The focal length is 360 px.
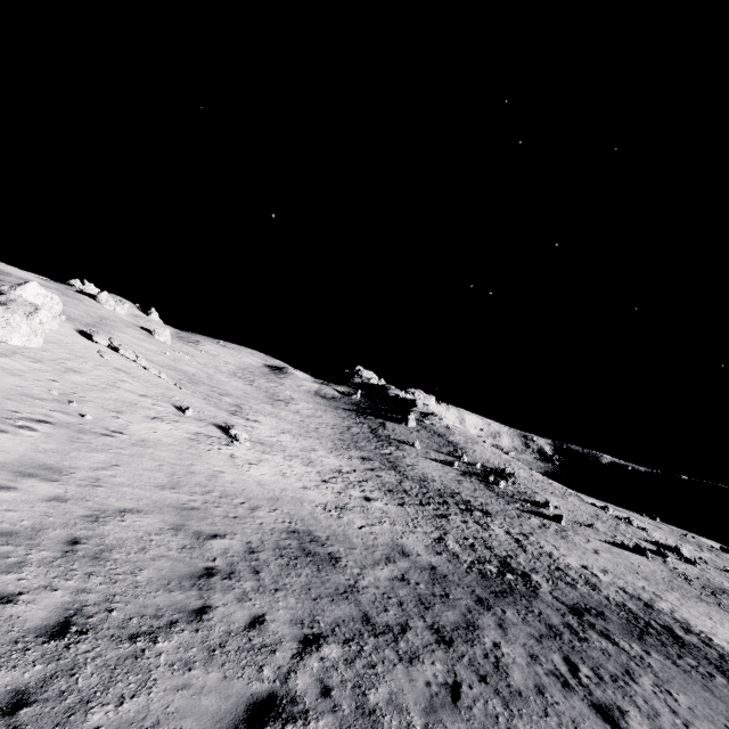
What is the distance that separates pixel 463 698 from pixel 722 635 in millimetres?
21939

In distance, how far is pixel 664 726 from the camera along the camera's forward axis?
8461 mm

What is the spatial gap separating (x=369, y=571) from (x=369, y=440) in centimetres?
4618

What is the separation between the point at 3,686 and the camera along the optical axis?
419 cm

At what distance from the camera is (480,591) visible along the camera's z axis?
14344 millimetres

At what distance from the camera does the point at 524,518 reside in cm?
3541

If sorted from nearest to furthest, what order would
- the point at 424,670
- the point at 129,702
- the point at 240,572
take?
the point at 129,702 → the point at 424,670 → the point at 240,572

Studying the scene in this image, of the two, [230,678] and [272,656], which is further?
[272,656]

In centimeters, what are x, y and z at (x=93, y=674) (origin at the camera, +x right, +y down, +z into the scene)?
(-354, 406, 477)

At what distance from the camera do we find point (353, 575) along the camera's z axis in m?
11.8

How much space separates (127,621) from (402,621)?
21.9 ft

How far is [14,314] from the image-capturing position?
17500 millimetres

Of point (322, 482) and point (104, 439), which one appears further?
point (322, 482)

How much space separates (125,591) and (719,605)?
120ft

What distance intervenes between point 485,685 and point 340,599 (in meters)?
3.81

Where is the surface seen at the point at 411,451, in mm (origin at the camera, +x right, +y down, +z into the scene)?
(7664, 14127, 59094)

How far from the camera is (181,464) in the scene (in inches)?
619

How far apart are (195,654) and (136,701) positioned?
125 cm

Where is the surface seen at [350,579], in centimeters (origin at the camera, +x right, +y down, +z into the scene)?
(-45, 674, 1144)

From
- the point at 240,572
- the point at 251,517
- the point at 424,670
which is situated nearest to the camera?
the point at 424,670

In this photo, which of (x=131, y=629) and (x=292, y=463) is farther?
(x=292, y=463)

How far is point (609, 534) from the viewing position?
4256cm

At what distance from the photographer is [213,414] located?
88.5 ft
